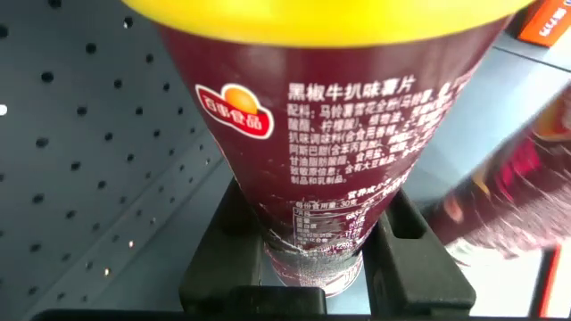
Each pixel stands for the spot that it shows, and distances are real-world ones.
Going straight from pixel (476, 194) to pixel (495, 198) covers 1.5 cm.
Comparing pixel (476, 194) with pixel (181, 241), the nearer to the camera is pixel (476, 194).
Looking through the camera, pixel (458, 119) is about 32.3 cm away.
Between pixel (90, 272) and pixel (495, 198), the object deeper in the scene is pixel (90, 272).
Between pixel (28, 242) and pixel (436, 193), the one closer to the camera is pixel (28, 242).
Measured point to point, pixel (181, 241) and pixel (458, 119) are 31.4 cm apart.
